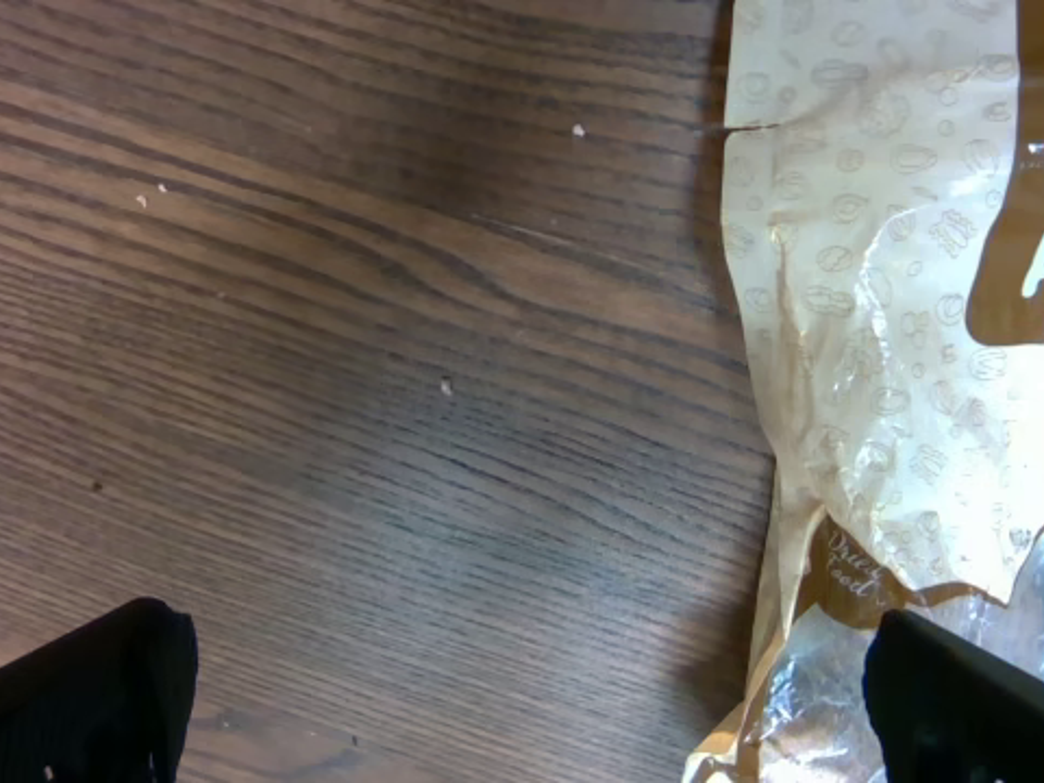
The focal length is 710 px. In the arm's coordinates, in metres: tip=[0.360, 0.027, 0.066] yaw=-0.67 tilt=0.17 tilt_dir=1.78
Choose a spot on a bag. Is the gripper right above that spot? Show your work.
Bag: at (971, 188)
Where the gripper would land: (561, 433)
Error right in the picture ≈ 0.066 m
Error up in the picture ≈ 0.058 m
Picture right, in the arm's axes = (cos(yaw), sin(yaw)) = (cos(-0.67), sin(-0.67)) = (0.784, -0.621)
Picture up, in the arm's axes = (-sin(yaw), cos(yaw)) = (0.621, 0.784)
Move = error right × picture right + error up × picture up = 0.066 × (0.784, -0.621) + 0.058 × (0.621, 0.784) = (0.088, 0.004) m
Goal = tip + move = (0.360, 0.027) + (0.088, 0.004) = (0.448, 0.031) m
Length of the move = √(0.088² + 0.004²) = 0.088 m
Lined up (within 0.02 m)? 0.088 ≥ 0.02, so no
